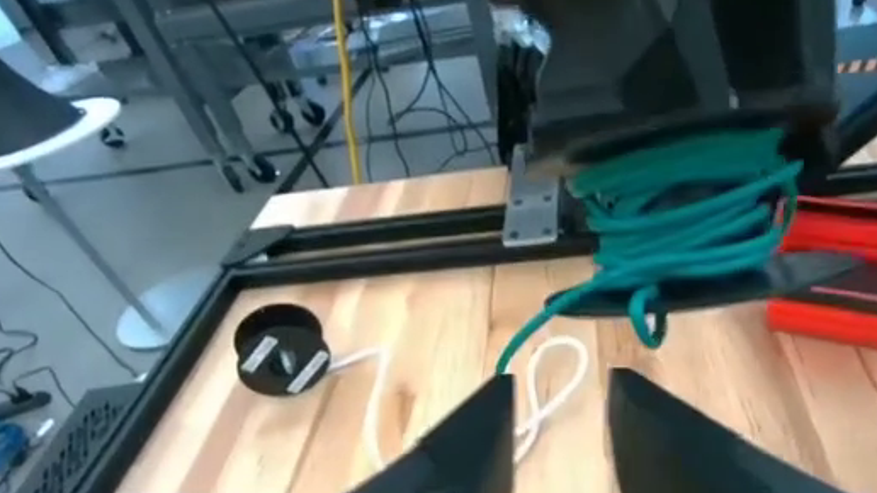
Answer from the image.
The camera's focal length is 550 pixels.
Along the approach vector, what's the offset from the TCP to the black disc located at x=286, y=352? 283 millimeters
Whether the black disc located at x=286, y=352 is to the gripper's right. no
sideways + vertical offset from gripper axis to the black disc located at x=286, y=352 left by 186 millimeters and down by 123 millimeters
